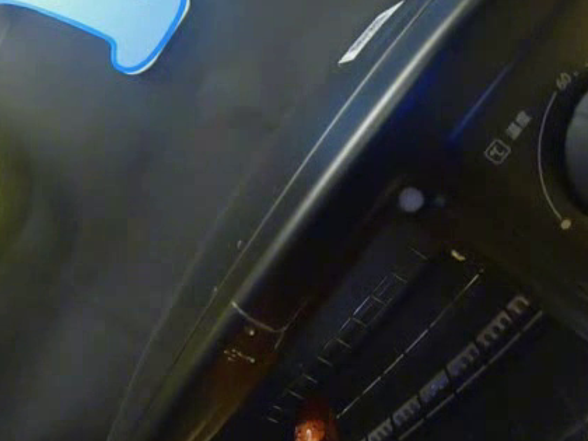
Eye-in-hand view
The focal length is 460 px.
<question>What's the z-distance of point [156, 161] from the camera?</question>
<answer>43.2 cm</answer>
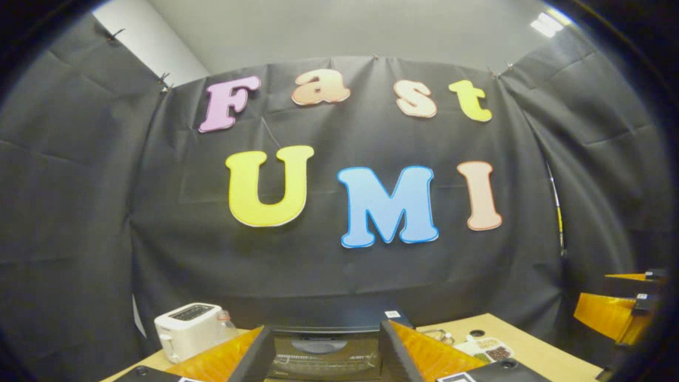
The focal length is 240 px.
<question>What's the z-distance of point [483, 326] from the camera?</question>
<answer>58.4 cm</answer>
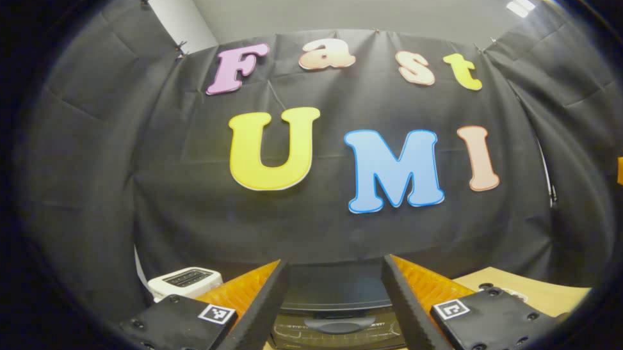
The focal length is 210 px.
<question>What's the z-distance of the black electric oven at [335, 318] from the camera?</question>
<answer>27.1 cm</answer>
